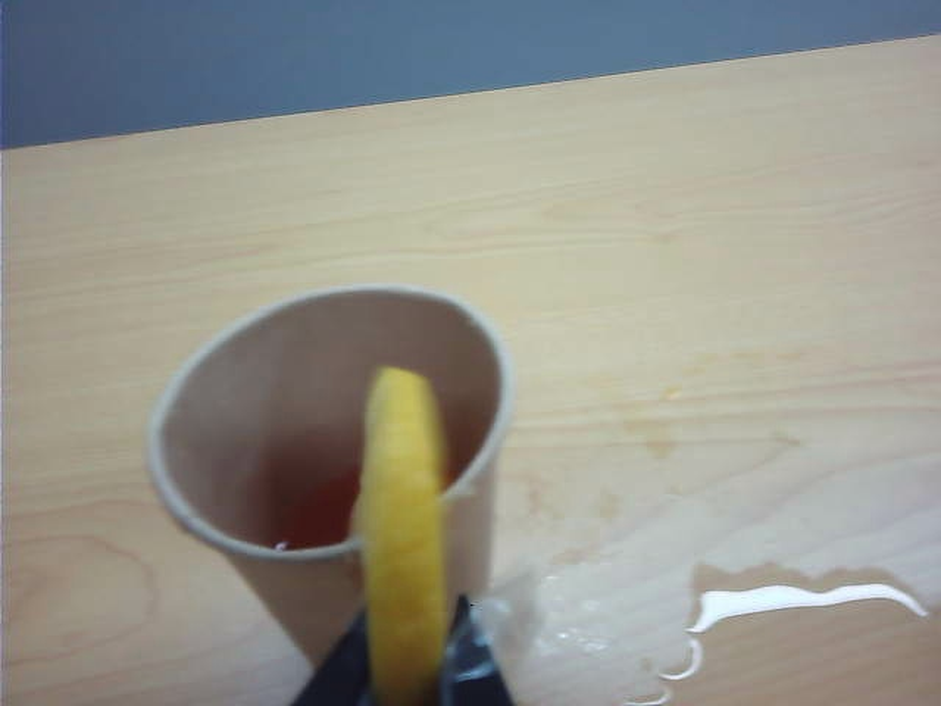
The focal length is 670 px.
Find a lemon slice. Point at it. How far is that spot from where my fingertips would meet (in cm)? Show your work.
Where the fingertips would meet: at (417, 622), depth ≈ 9.5 cm
Lemon slice: at (400, 515), depth ≈ 8.4 cm
Forward = object depth - fingertip depth = 8.4 - 9.5 = -1.1 cm
Right of the fingertips ≈ -0.1 cm
Down from the fingertips ≈ -1.8 cm
Total distance = √(forward² + right² + down²) = √((-1.1)² + (-0.1)² + (-1.8)²) = 2.1 cm
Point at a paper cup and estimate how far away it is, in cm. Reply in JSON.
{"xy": [256, 422], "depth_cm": 16.2}
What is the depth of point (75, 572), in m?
0.21
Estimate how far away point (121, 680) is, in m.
0.19
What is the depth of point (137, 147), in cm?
46.9
